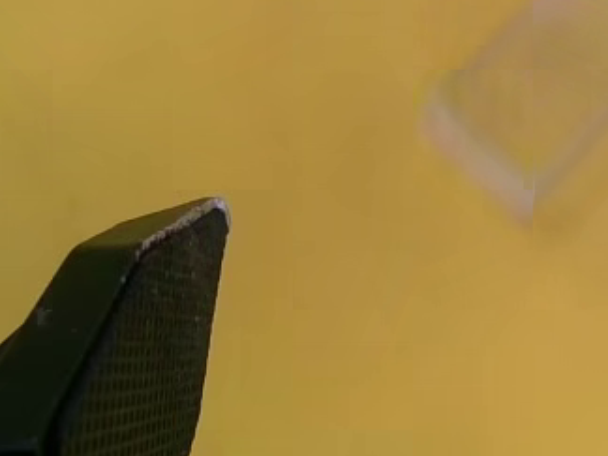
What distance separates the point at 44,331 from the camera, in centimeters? about 7.0 centimeters
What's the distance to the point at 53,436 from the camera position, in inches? about 2.4 inches
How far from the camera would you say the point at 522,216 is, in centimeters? about 18.4 centimeters
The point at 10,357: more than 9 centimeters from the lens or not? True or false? false
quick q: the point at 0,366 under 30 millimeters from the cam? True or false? false
